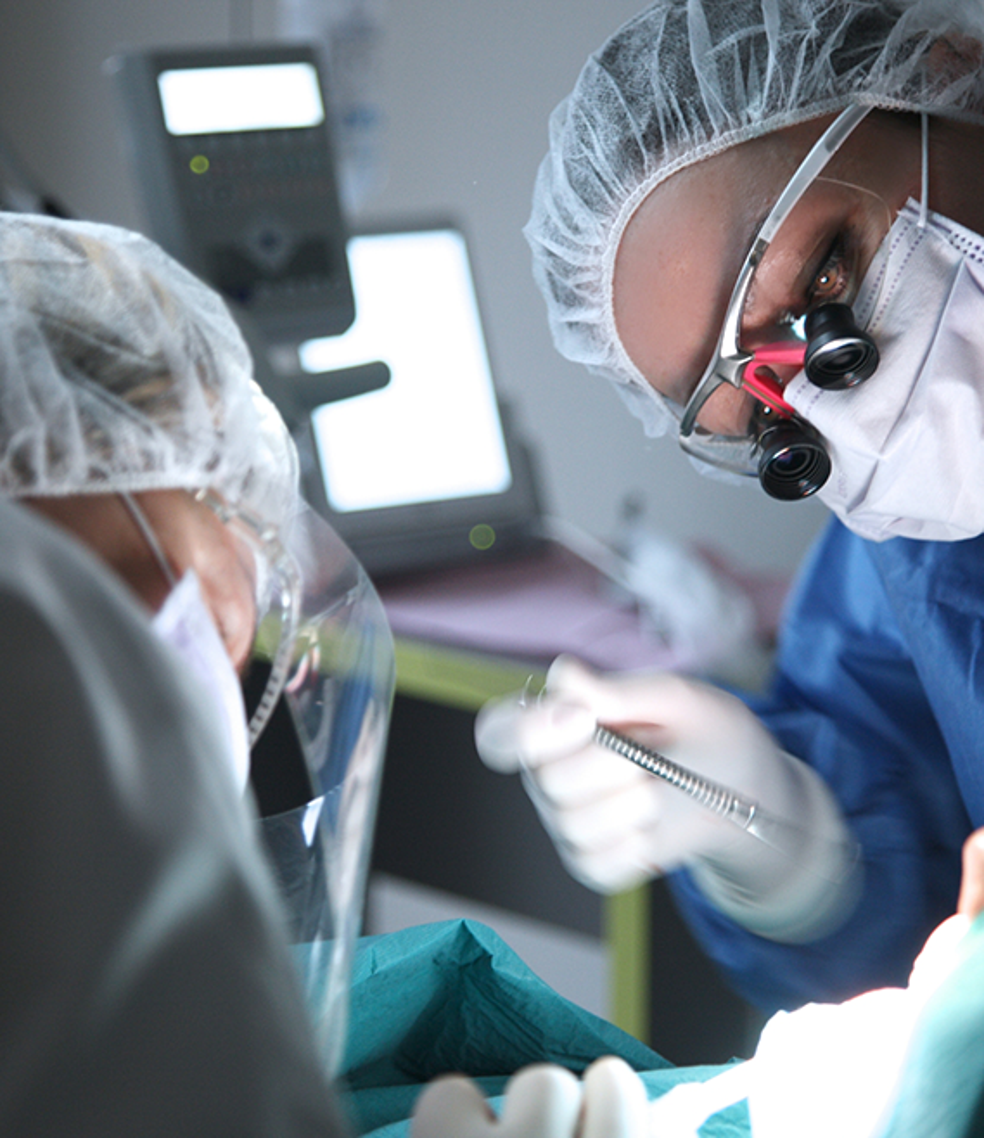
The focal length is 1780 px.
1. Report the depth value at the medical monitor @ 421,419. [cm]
Its depth is about 149.1cm.
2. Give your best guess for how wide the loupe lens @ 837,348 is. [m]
Best guess: 0.031m.
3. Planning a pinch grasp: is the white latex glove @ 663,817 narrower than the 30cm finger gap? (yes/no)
Yes
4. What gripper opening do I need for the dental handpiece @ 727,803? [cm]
1.3cm
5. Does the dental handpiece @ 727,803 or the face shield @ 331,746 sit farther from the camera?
The farther one is the dental handpiece.
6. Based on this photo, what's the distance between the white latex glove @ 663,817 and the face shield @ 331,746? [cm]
Estimated: 24.9cm.
